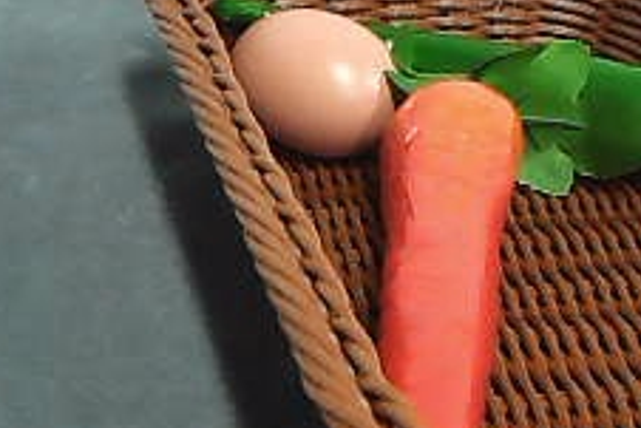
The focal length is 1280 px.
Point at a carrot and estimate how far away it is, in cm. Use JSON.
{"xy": [452, 151], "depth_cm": 33.8}
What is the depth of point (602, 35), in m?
0.466
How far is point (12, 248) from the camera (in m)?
0.377
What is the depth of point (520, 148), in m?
0.353
